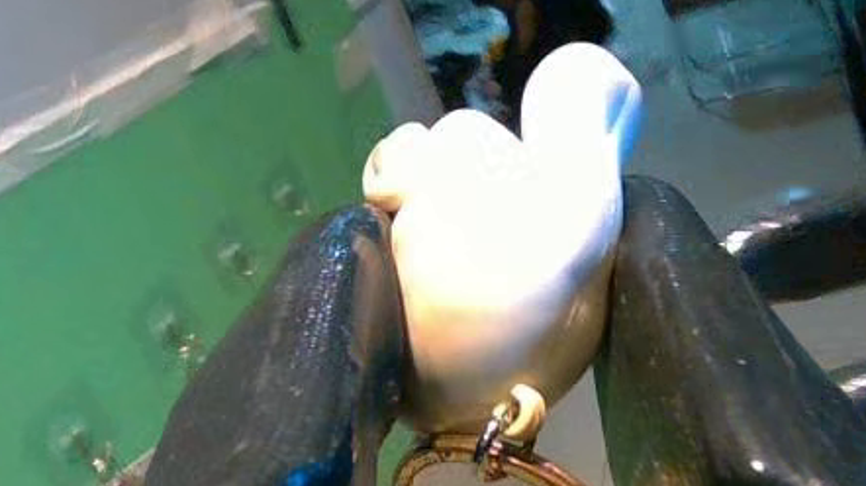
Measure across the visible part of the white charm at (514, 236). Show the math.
Real size ~ 2.4 cm
Opposite edges: (394, 263), (624, 213)
Size in pixels = sqrt((624 - 394)**2 + (263 - 213)**2) = 235 px
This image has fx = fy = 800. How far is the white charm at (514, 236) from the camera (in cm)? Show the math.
Distance = focal length * real size / size in pixels = 800 * 2.4 / 235 = 8.2 cm
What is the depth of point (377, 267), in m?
0.078
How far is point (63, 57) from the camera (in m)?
0.515
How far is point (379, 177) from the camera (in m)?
0.096
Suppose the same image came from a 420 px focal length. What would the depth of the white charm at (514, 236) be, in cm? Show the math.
Distance = focal length * real size / size in pixels = 420 * 2.4 / 235 = 4.3 cm
